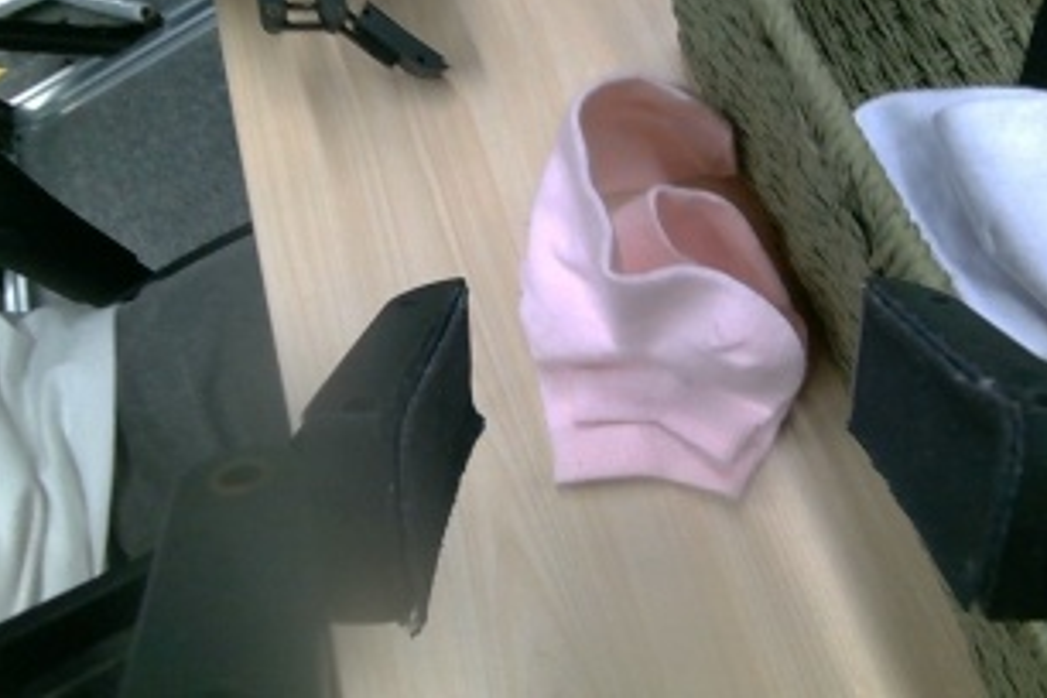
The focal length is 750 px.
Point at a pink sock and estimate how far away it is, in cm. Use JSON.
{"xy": [662, 319], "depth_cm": 20.3}
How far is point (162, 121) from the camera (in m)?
1.268
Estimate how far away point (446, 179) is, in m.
0.300
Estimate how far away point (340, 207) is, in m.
0.310
